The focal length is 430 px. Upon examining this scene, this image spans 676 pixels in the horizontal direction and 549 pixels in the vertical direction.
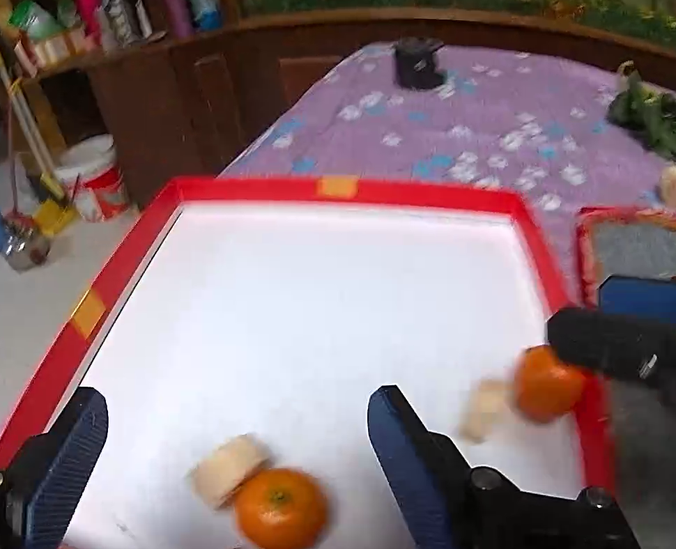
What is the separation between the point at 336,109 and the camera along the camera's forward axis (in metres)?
0.477

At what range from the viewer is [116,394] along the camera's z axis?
189mm

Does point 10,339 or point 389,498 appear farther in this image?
point 10,339

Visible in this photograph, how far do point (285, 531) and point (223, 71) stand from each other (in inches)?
59.36

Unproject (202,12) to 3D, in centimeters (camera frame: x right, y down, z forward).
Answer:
(-41.4, -90.9, 123.0)

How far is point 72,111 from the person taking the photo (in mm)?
1688

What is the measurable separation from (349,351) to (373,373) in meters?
0.018

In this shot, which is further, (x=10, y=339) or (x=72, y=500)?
(x=10, y=339)

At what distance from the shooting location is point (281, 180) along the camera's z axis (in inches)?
11.76

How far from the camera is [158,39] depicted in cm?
129.8

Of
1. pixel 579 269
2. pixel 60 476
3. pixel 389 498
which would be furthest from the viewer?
pixel 579 269

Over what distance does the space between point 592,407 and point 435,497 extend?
13.3cm

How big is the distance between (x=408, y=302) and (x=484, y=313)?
44 millimetres

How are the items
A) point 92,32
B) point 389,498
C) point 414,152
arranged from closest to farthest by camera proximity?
point 389,498, point 414,152, point 92,32

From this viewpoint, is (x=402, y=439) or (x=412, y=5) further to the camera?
(x=412, y=5)

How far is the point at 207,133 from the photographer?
1471 millimetres

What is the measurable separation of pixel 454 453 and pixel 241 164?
1.142 feet

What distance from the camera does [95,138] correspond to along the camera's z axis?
1698 millimetres

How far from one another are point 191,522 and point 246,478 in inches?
1.48

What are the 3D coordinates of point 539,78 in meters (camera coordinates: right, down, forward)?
(0.324, -0.290, 0.560)

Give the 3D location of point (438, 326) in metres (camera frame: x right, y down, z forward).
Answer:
(0.054, 0.027, 0.225)

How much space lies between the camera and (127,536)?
13.7 cm

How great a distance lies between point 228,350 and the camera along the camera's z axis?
214mm
